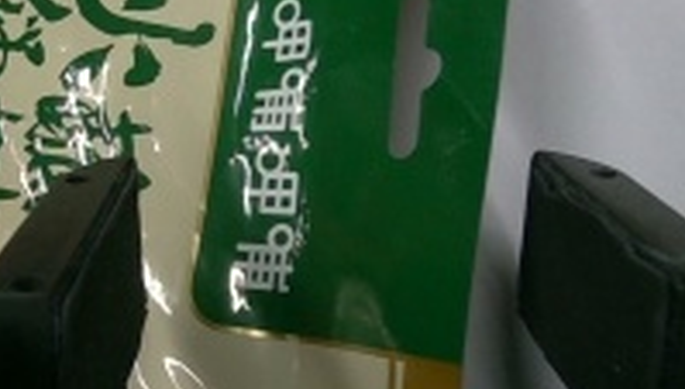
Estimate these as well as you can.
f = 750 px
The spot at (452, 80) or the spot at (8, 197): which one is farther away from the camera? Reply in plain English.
Ranking the spot at (452, 80) and the spot at (8, 197) by depth, the farther comes out as the spot at (8, 197).
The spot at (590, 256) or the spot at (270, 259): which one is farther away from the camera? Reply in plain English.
Ranking the spot at (590, 256) and the spot at (270, 259) by depth, the farther comes out as the spot at (270, 259).
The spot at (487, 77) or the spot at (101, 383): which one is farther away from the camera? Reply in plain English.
Ranking the spot at (487, 77) and the spot at (101, 383) by depth, the farther comes out as the spot at (487, 77).
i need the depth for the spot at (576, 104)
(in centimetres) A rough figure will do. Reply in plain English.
Along the camera's viewing axis, the spot at (576, 104) is 12 centimetres out.
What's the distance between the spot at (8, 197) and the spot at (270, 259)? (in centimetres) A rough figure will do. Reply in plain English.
Measured in 3D, the distance from the spot at (8, 197) to the spot at (270, 259) is 5 centimetres.
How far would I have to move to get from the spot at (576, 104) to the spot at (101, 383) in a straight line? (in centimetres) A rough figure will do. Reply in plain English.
Measured point to point, the spot at (576, 104) and the spot at (101, 383) are 9 centimetres apart.
